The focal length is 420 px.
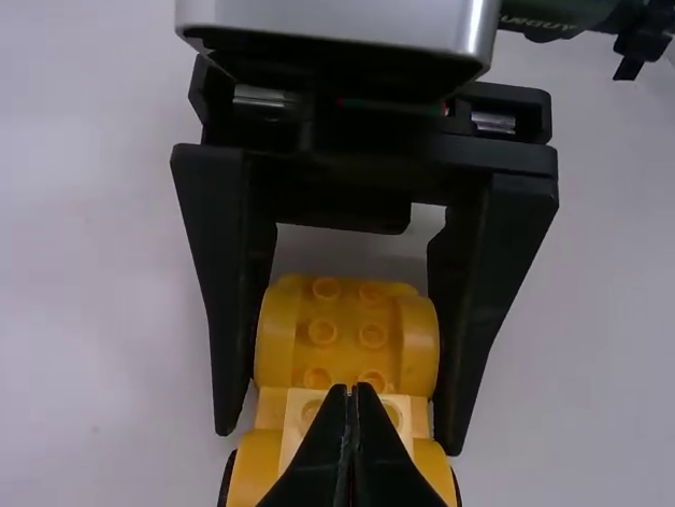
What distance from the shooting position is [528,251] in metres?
0.106

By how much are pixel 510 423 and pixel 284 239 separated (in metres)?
0.112

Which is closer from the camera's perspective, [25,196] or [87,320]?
[87,320]

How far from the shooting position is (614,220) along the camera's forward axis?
0.688 ft

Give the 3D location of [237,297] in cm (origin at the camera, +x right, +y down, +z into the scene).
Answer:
(-2.6, 1.2, 11.0)

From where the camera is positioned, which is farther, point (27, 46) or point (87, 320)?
point (27, 46)

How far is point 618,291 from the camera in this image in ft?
0.600

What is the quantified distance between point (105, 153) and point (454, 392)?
190 millimetres

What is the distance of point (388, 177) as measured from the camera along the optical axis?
113 mm

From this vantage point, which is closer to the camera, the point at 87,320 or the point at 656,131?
the point at 87,320

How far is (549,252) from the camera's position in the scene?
0.192 metres

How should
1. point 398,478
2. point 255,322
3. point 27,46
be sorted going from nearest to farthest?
point 398,478 → point 255,322 → point 27,46

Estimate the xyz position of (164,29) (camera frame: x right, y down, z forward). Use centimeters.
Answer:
(-11.3, -14.7, 27.7)

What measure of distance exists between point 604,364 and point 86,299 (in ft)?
0.657

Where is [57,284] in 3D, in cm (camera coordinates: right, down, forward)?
(-10.6, 1.2, 16.0)

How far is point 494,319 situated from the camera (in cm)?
11.1

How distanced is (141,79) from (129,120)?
38 mm

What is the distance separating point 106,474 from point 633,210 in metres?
0.258

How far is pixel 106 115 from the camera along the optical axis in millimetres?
221

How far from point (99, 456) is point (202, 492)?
0.110 feet

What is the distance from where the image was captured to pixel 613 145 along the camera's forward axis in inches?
9.75

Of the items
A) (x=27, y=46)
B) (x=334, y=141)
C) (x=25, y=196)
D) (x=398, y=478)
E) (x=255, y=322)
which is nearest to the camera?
(x=398, y=478)

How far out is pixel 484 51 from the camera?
5.3 cm
